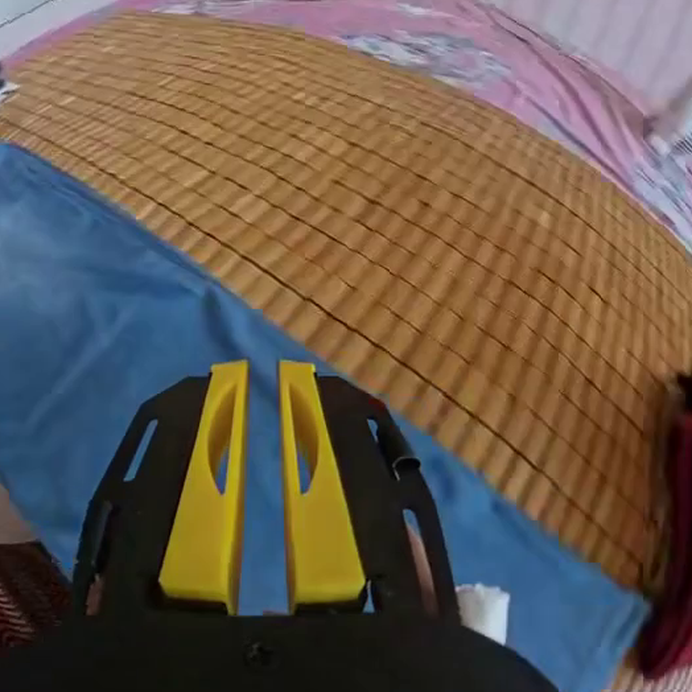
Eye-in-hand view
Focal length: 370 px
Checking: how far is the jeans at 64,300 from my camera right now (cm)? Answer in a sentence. The jeans at 64,300 is at a depth of 32.5 cm.
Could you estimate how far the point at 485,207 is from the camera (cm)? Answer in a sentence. The point at 485,207 has a depth from the camera of 51.4 cm.
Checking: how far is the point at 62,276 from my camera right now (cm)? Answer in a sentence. The range from the camera to the point at 62,276 is 33.5 cm.
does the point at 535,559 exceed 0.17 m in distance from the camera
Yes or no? yes
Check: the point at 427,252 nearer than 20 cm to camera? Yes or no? no
